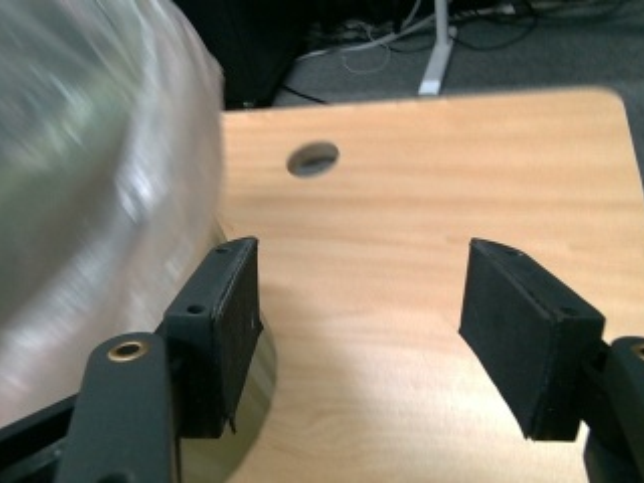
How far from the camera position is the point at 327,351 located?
10.75 inches

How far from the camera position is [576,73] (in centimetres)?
138.1

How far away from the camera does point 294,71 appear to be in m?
1.87

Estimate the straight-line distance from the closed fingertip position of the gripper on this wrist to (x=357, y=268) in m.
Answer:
0.20

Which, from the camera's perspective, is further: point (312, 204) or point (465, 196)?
point (312, 204)

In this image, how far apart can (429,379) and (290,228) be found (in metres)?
0.16

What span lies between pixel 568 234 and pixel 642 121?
118.8 cm

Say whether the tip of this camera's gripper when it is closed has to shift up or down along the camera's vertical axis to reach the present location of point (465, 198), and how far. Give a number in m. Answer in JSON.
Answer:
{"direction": "up", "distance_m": 0.038}

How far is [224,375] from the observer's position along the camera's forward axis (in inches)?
2.92

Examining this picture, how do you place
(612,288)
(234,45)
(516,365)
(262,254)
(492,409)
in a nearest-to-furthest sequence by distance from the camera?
(516,365)
(492,409)
(612,288)
(262,254)
(234,45)

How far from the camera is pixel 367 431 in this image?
0.24 metres

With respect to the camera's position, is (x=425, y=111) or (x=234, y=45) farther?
(x=234, y=45)

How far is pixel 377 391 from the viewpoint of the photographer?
0.818ft

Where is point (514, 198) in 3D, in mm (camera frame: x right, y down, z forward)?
(137, -31, 309)

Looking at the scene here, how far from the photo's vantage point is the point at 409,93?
1.54 m

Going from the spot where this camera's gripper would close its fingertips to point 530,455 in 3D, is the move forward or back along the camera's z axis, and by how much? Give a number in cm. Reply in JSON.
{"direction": "forward", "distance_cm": 9.8}

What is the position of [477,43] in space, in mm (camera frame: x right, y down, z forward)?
(589, -749, 1637)

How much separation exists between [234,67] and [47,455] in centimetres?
166.8

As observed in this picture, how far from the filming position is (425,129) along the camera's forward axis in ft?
1.25

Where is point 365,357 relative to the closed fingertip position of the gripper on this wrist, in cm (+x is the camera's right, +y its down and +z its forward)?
(1.6, 6.3, 15.2)

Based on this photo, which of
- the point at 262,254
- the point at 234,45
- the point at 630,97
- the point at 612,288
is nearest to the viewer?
the point at 612,288

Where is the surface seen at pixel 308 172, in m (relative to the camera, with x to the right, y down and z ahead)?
(-0.011, -0.061, 0.388)

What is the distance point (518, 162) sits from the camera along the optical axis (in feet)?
1.08

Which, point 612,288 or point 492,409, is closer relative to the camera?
point 492,409

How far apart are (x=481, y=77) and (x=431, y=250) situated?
1.41 m

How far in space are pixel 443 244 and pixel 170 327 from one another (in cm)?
25.3
